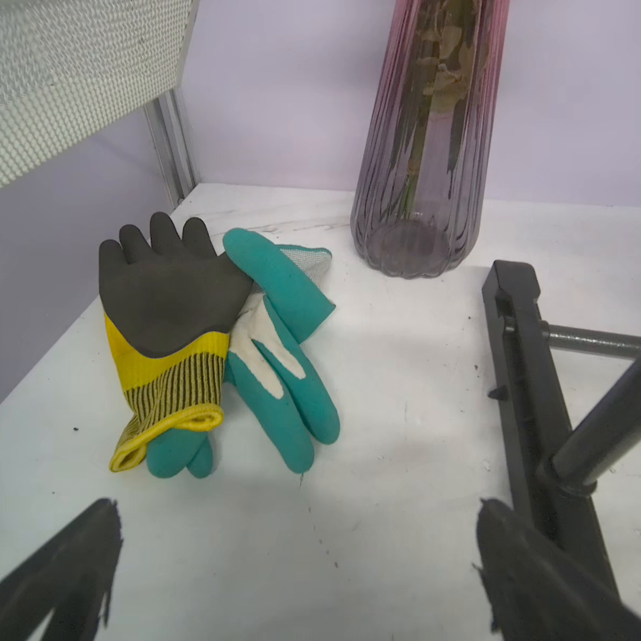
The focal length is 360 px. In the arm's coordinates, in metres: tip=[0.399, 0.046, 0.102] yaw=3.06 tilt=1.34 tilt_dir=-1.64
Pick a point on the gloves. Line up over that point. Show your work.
Gloves: pixel (186, 332)
Going straight down, the gripper lands at: (314, 611)
Offset right in the image ≈ -0.073 m
Offset up in the image ≈ 0.123 m
Image right, in the arm's axes = (cos(yaw), sin(yaw)) = (cos(3.06), sin(3.06)) = (-0.997, 0.082)
Image up, in the arm's axes = (-sin(yaw), cos(yaw)) = (-0.082, -0.997)
Move = offset right · image right + offset up · image up = -0.073 · (-0.997, 0.082) + 0.123 · (-0.082, -0.997) = (0.063, -0.129) m
Goal = tip + move = (0.399, 0.046) + (0.063, -0.129) = (0.462, -0.083) m
Distance to move = √(0.063² + (-0.129)²) = 0.144 m
Lined up before moving (within 0.02 m)? 0.144 ≥ 0.02, so no
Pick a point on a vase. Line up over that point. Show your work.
Vase: pixel (424, 166)
Going straight down, the gripper lands at: (314, 611)
Offset right in the image ≈ 0.085 m
Offset up in the image ≈ 0.205 m
Image right, in the arm's axes = (cos(yaw), sin(yaw)) = (cos(3.06), sin(3.06)) = (-0.997, 0.082)
Image up, in the arm's axes = (-sin(yaw), cos(yaw)) = (-0.082, -0.997)
Move = offset right · image right + offset up · image up = 0.085 · (-0.997, 0.082) + 0.205 · (-0.082, -0.997) = (-0.102, -0.197) m
Goal = tip + move = (0.399, 0.046) + (-0.102, -0.197) = (0.297, -0.151) m
Distance to move = √((-0.102)² + (-0.197)²) = 0.222 m
Lined up before moving (within 0.02 m)? 0.222 ≥ 0.02, so no
